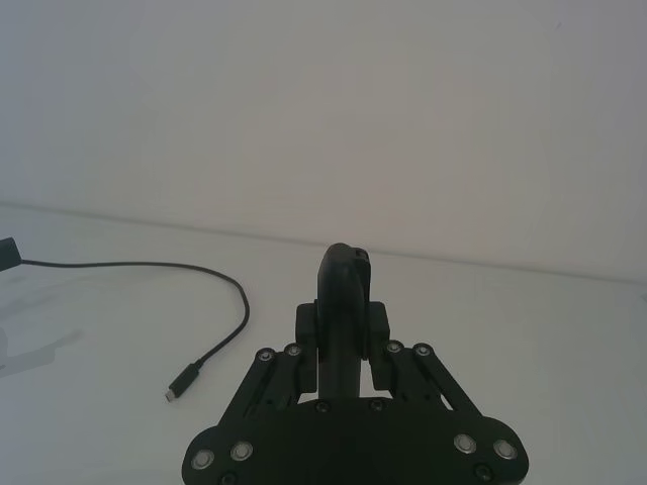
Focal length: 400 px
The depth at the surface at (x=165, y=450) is 266 mm.
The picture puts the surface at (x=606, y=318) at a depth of 396 mm.
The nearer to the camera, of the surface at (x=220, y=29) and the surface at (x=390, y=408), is the surface at (x=390, y=408).
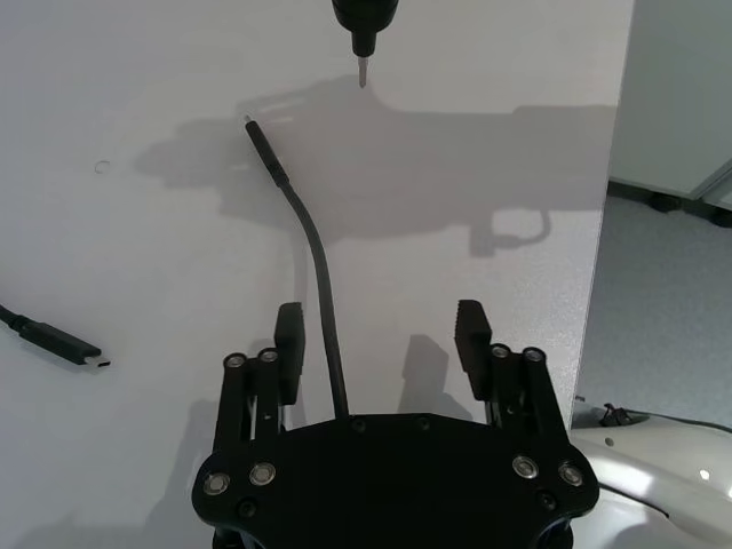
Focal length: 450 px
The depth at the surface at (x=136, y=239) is 205 mm.
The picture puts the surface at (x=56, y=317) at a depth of 185 mm.
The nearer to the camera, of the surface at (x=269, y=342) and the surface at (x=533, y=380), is the surface at (x=533, y=380).
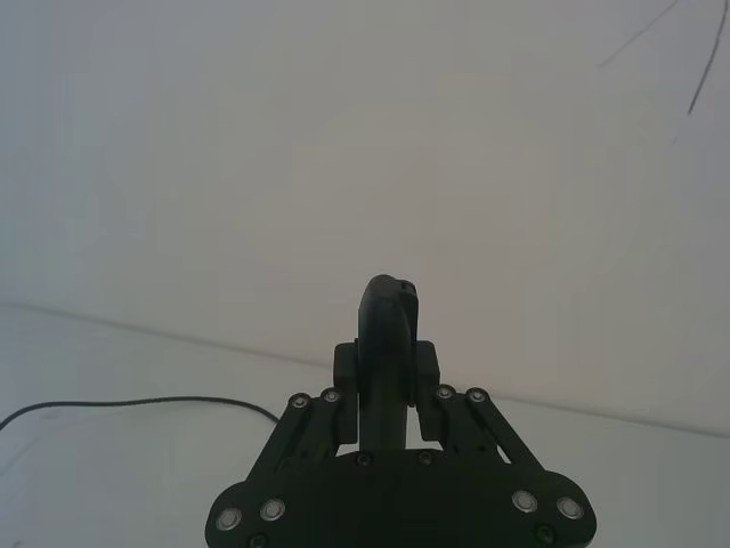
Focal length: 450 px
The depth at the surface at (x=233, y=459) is 404 mm.
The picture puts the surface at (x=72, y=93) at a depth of 561 mm.
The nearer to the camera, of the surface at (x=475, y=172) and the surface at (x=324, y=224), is the surface at (x=475, y=172).
